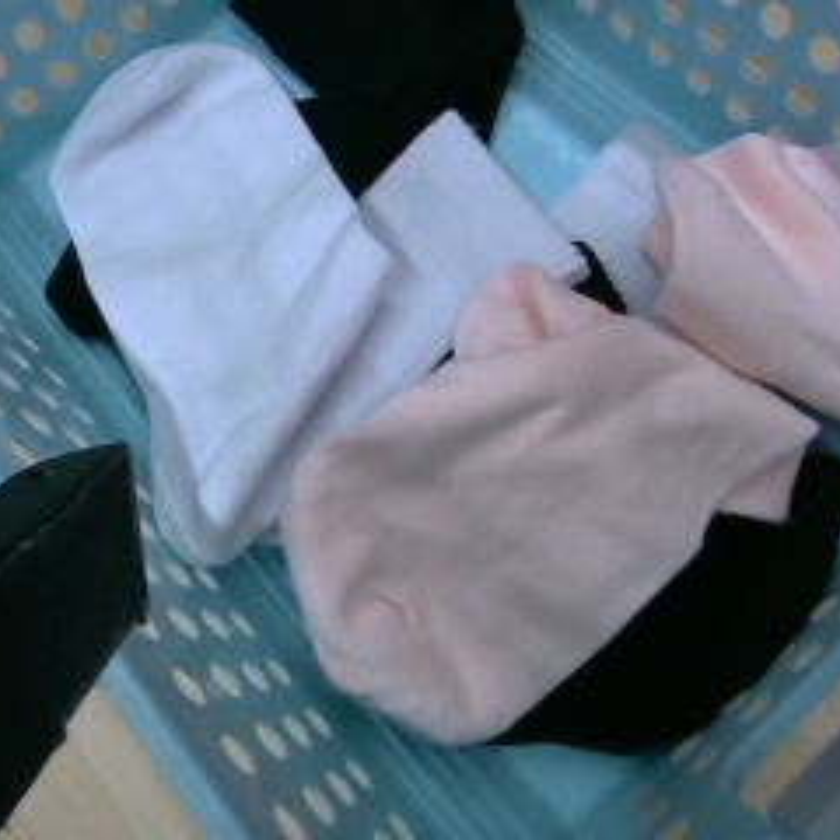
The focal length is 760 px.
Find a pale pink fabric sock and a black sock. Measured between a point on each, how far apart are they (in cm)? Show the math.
Pale pink fabric sock: pixel (498, 516), depth ≈ 16.8 cm
Black sock: pixel (705, 638), depth ≈ 17.5 cm
Offset across the image ≈ 5.6 cm
Depth offset = 17.5 - 16.8 = 0.7 cm
Total distance = √(offset across the image² + depth offset²) = √(5.6² + 0.7²) = 5.6 cm
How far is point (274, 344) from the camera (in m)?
0.198
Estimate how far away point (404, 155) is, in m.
0.228
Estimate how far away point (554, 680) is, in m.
0.174
